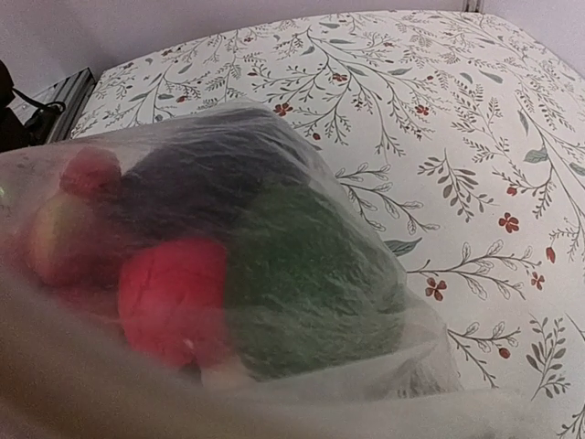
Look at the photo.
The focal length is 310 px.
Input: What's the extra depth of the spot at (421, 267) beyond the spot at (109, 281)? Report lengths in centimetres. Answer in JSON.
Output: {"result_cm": 5.0}
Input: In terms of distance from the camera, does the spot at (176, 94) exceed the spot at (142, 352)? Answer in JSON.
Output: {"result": true}
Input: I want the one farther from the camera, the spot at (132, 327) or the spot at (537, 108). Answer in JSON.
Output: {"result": "spot at (537, 108)"}
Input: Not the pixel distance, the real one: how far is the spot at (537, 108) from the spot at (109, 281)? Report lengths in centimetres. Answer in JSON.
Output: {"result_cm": 39.6}
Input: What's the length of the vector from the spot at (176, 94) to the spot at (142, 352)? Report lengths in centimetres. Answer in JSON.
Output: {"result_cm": 28.1}
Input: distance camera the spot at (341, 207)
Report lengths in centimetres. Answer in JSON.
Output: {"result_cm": 19.1}
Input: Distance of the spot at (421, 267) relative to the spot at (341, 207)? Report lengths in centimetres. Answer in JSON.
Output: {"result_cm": 6.2}
